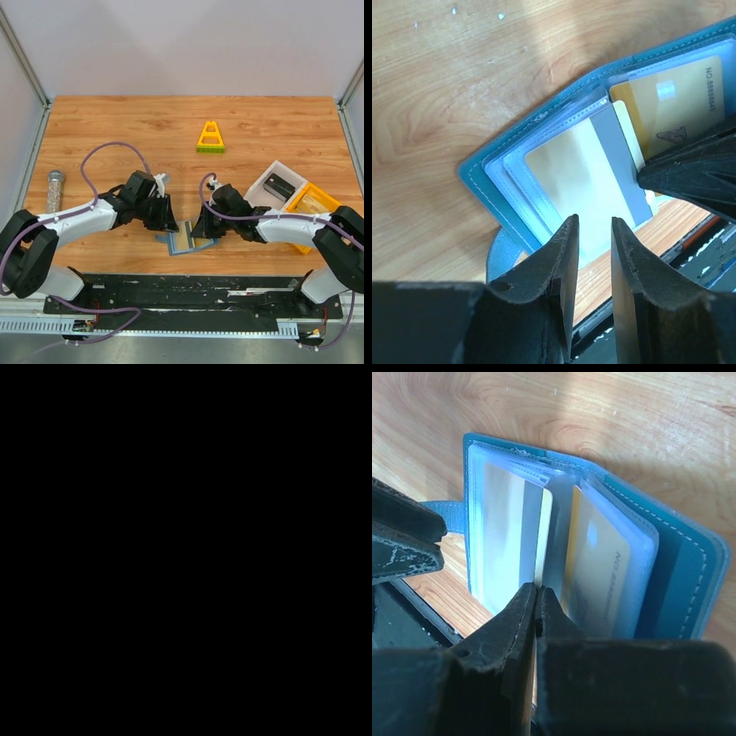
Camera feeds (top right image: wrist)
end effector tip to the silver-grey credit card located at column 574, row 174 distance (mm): 29
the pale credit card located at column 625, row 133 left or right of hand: right
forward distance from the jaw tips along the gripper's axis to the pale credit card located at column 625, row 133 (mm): 44
